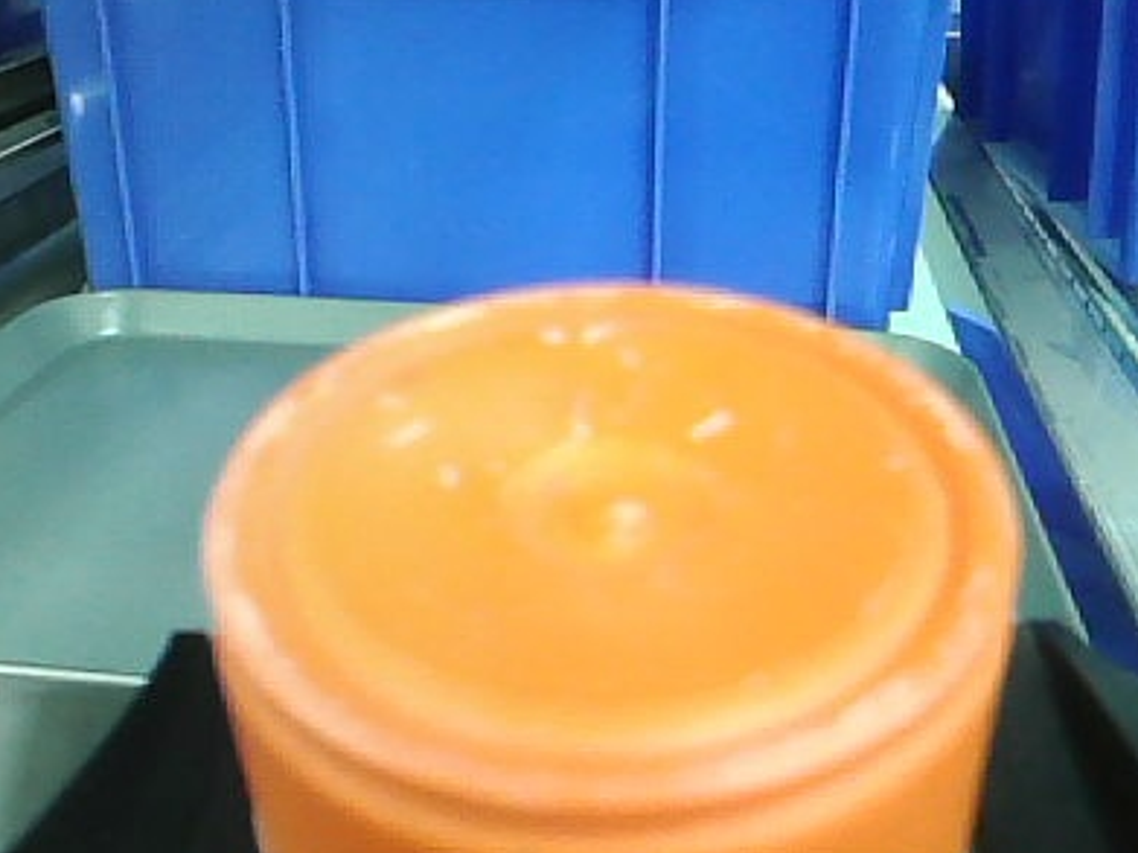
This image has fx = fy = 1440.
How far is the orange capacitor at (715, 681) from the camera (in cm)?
7.5
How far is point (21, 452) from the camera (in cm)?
47.6
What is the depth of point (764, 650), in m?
0.070
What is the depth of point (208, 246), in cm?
56.7
